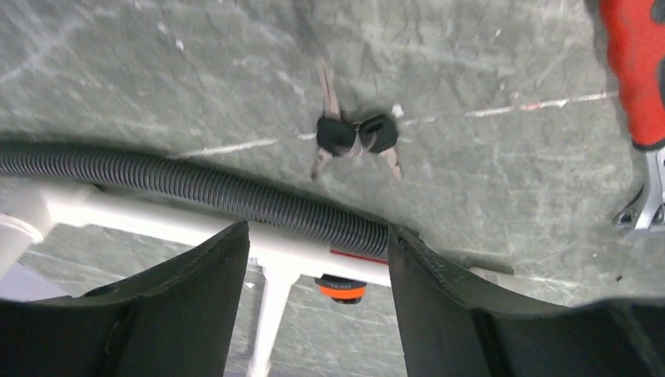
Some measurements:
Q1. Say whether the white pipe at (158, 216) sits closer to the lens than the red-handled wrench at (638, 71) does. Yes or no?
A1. No.

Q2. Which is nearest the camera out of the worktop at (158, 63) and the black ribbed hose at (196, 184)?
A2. The worktop.

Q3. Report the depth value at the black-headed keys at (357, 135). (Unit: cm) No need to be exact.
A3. Approx. 20 centimeters.

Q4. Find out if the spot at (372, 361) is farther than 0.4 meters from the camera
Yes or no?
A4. Yes.

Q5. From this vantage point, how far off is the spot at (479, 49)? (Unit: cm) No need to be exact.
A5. Approx. 16 centimeters.

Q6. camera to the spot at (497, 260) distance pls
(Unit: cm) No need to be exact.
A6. Approx. 28 centimeters.

